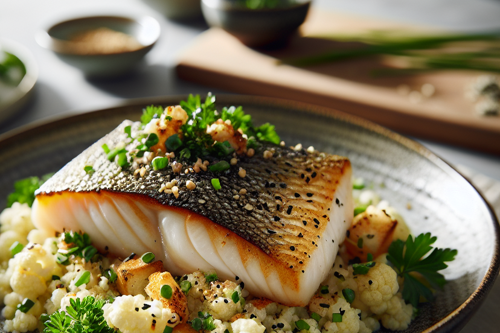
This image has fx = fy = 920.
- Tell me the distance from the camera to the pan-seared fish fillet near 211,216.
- About 40.0 centimetres.
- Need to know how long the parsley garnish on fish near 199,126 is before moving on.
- About 6.6 centimetres.
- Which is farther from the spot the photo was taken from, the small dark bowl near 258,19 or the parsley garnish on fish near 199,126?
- The small dark bowl.
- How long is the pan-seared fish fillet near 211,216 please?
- About 14.1 centimetres.
